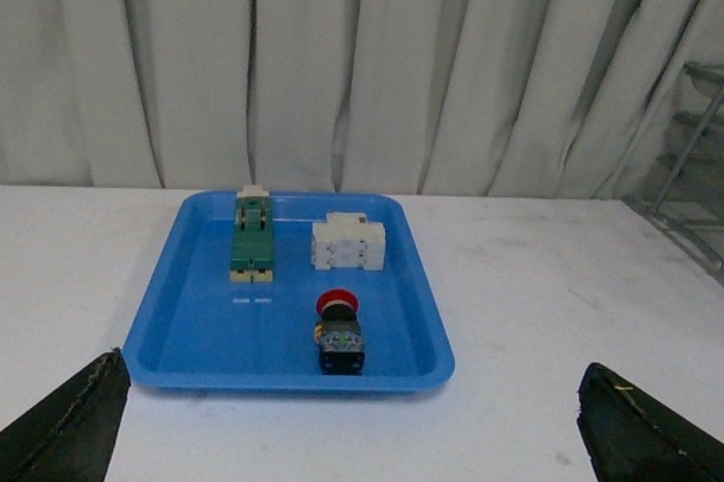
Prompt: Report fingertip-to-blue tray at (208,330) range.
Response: 419 millimeters

